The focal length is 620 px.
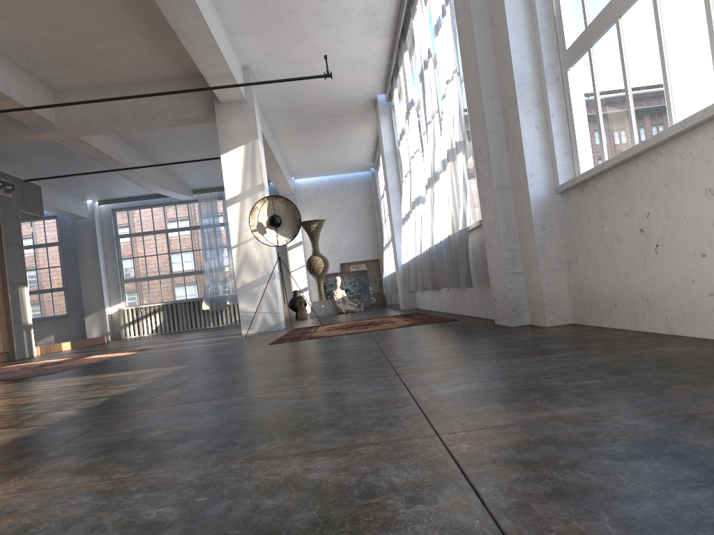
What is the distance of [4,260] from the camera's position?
10731mm

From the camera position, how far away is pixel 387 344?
4.13 metres

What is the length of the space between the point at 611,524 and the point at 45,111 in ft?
32.9

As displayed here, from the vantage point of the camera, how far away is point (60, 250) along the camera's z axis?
17.7m

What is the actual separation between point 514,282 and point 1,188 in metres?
10.0

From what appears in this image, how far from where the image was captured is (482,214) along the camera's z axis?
4.76 meters

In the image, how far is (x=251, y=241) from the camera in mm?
9180

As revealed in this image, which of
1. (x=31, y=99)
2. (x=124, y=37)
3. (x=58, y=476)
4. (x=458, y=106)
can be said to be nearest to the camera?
(x=58, y=476)

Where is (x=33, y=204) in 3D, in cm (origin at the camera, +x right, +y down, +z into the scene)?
(-679, -149, 1197)

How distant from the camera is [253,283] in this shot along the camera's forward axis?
9166 millimetres

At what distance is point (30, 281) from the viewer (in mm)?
17594

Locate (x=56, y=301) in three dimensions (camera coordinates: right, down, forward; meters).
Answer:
(-9.33, 0.60, 17.61)

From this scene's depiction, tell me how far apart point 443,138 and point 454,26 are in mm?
1145

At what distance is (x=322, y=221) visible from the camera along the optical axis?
48.9 feet

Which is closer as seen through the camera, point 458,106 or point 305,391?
point 305,391

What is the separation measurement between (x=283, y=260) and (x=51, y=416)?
51.1 ft

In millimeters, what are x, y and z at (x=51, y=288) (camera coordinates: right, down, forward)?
(-9472, 202, 17614)

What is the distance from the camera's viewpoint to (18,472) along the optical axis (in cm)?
159

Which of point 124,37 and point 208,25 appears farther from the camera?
point 124,37

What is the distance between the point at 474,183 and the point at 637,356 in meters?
3.92

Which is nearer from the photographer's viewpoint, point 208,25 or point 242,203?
point 208,25

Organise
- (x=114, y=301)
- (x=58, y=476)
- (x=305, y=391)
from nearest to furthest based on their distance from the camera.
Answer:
(x=58, y=476), (x=305, y=391), (x=114, y=301)

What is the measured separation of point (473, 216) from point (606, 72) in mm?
2921
